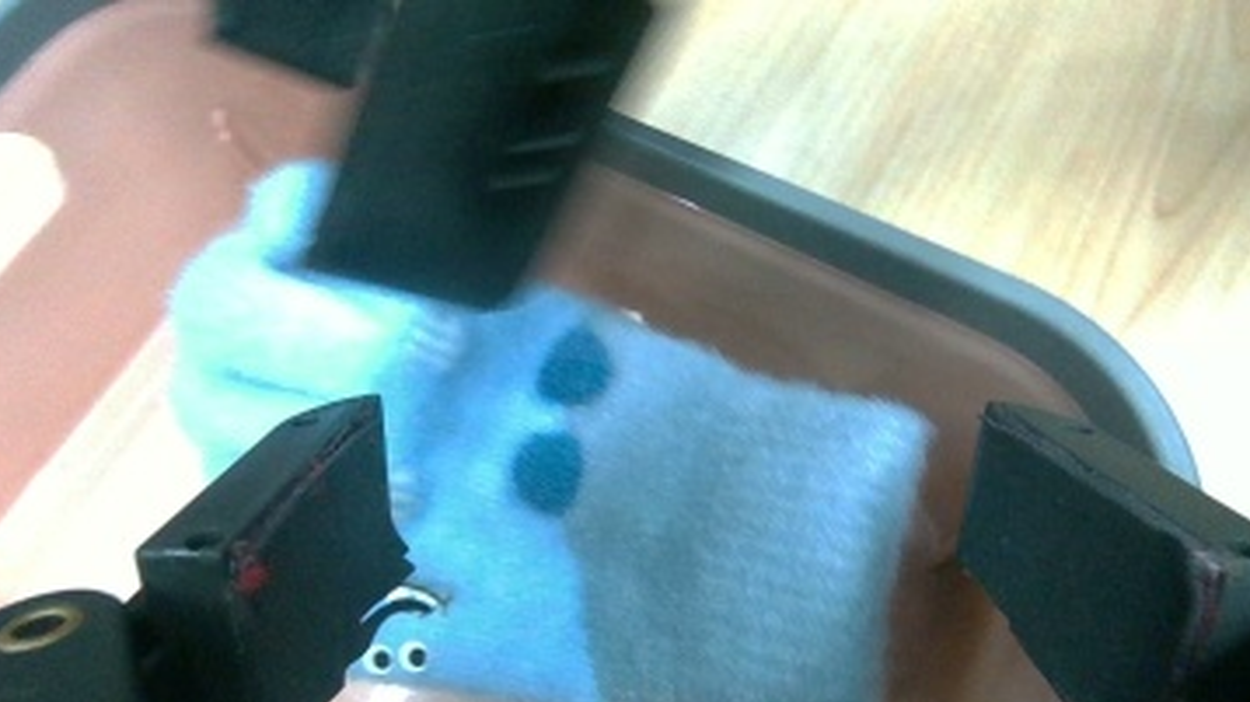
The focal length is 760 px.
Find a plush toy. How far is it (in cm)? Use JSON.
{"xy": [654, 501], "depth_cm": 12.6}
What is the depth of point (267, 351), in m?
0.13
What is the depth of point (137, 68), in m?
0.20
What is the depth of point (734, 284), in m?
0.15
